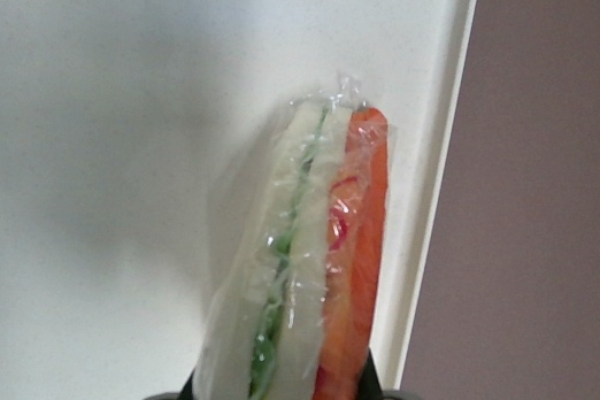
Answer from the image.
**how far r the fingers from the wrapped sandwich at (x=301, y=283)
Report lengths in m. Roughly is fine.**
0.05

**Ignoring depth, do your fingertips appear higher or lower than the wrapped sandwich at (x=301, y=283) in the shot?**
lower

